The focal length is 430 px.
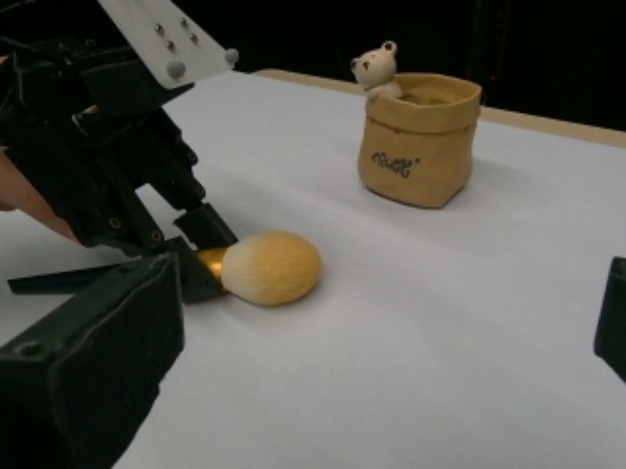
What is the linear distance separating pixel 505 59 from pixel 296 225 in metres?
1.72

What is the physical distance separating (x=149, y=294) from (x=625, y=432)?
0.18 meters

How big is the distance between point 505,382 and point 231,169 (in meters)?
0.29

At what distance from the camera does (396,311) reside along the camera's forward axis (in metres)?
0.22

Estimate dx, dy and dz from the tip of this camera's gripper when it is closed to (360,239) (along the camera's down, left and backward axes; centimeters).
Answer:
(-0.3, -1.5, -16.9)

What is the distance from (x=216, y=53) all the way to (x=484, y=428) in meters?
0.20

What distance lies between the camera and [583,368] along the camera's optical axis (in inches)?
7.13

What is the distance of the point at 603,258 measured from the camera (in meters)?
0.24

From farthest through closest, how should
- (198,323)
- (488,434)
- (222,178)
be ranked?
1. (222,178)
2. (198,323)
3. (488,434)

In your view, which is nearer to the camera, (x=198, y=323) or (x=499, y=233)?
(x=198, y=323)

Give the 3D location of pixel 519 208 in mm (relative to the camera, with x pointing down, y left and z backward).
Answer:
(-19, -146, -290)

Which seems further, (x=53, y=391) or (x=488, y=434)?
(x=488, y=434)

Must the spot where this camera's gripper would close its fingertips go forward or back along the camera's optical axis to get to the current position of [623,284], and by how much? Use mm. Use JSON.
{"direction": "back", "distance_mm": 38}

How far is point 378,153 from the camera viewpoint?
11.74 inches

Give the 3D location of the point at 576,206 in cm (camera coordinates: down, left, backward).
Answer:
(-2.0, -18.4, -28.3)

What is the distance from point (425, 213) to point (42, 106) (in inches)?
8.88

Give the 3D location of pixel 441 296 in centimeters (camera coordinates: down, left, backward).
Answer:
(3.4, -7.1, -22.9)

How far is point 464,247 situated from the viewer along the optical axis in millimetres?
262

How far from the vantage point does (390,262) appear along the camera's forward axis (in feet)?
0.84

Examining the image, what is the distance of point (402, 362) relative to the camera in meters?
0.20

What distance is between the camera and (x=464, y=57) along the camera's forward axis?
1.68m

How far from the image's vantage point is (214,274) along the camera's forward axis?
0.24 m

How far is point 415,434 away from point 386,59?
0.724 ft

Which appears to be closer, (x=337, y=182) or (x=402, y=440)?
(x=402, y=440)

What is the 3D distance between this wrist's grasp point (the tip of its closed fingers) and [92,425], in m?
0.07

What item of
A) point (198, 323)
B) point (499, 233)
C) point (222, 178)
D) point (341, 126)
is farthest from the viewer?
point (341, 126)

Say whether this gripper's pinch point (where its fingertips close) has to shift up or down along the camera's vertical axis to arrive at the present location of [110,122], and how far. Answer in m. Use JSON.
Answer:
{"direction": "up", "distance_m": 0.059}
